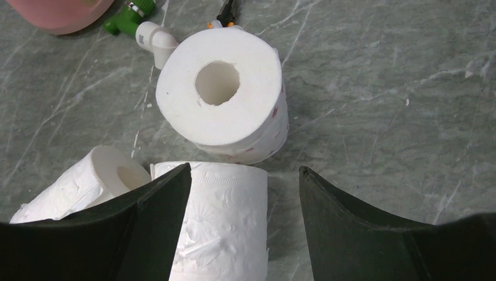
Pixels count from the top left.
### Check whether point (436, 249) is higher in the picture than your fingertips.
No.

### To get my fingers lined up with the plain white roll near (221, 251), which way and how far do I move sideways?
My estimate is 0.7 in left.

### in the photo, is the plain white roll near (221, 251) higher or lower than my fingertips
The plain white roll near (221, 251) is lower in the photo.

